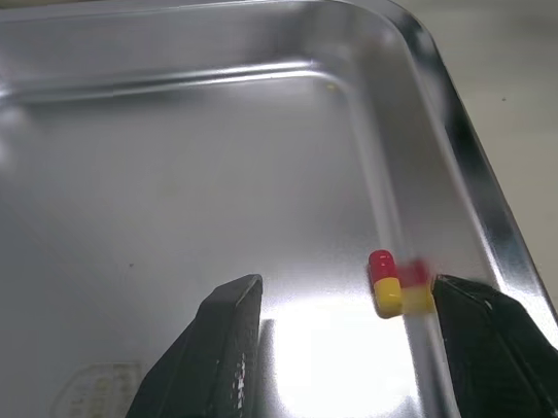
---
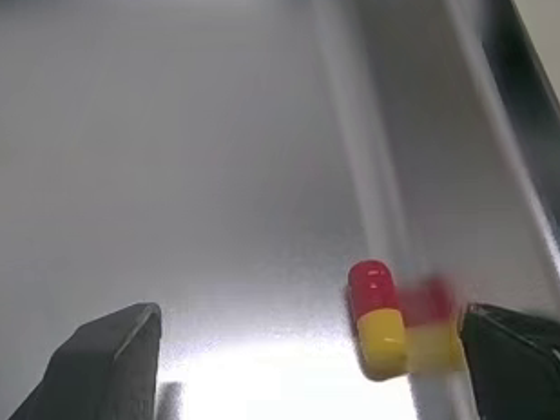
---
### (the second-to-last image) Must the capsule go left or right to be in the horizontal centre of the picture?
left

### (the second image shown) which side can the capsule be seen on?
right

